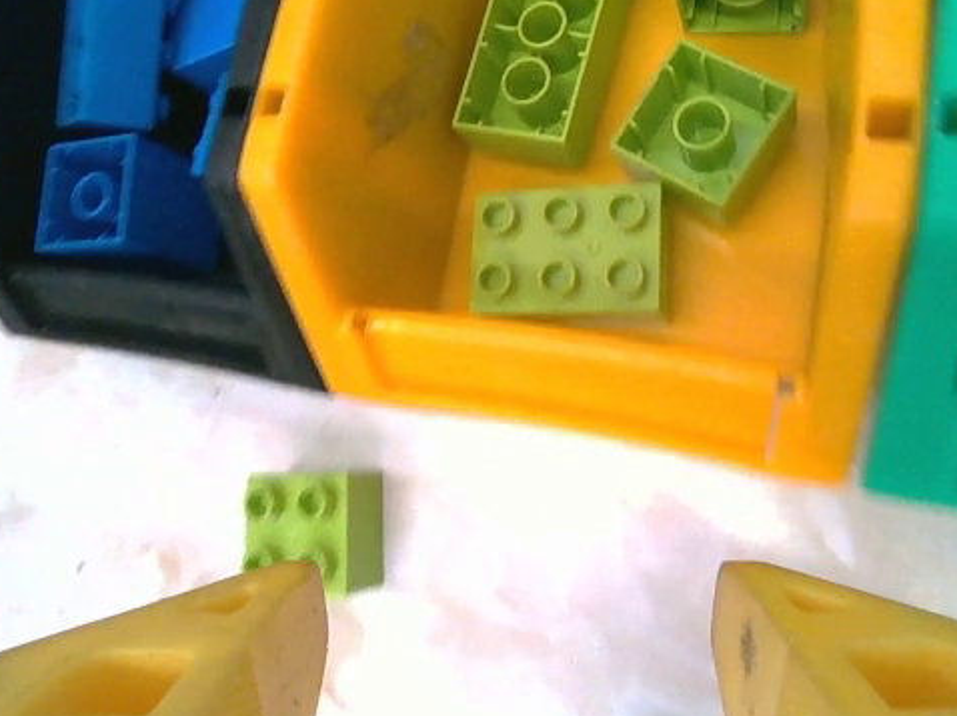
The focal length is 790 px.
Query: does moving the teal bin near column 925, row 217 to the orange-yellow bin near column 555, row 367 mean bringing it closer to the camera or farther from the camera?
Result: Farther.
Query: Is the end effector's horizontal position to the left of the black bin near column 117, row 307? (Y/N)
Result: N.
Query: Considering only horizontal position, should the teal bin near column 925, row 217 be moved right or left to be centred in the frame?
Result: Left.
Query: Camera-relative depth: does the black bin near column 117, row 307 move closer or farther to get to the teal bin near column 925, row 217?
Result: Closer.
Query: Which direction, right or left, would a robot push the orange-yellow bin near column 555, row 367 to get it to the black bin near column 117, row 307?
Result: Left.
